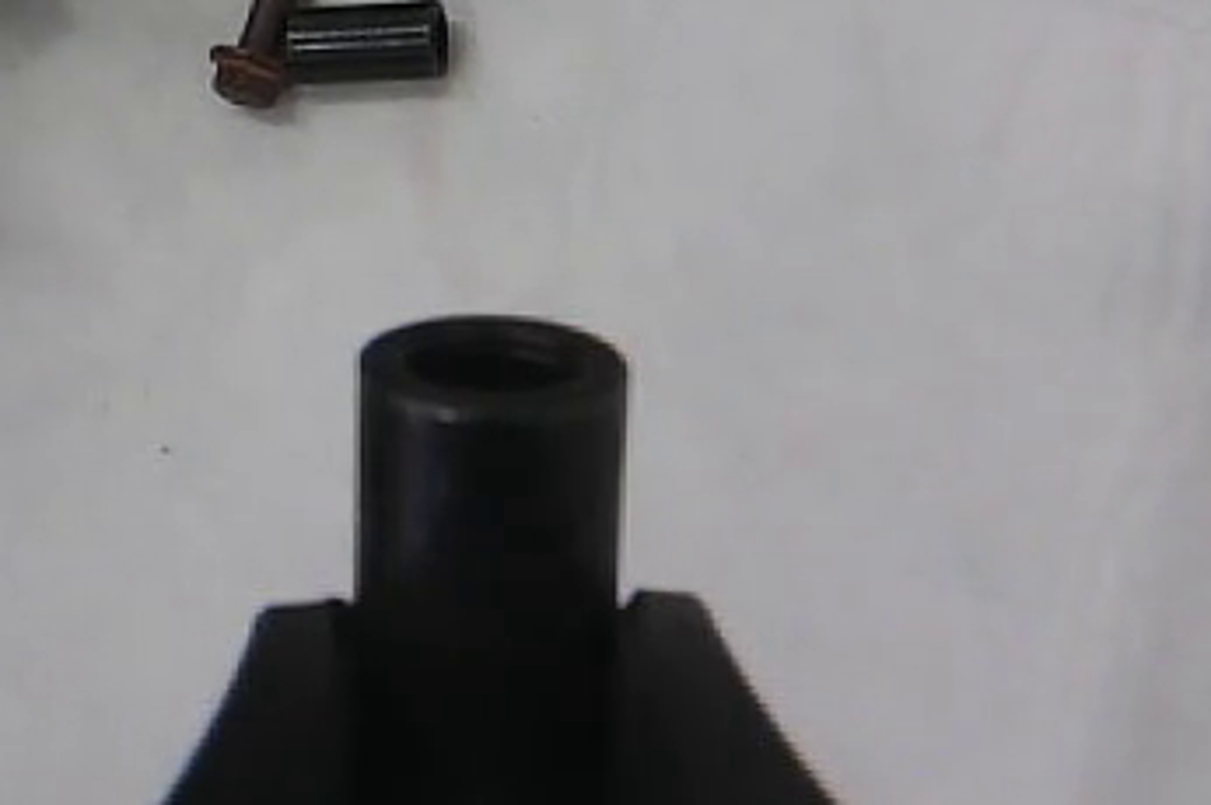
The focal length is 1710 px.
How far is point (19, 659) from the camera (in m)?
0.390
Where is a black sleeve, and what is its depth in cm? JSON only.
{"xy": [491, 523], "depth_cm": 10.7}
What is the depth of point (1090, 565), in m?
0.345
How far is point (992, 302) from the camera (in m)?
0.358
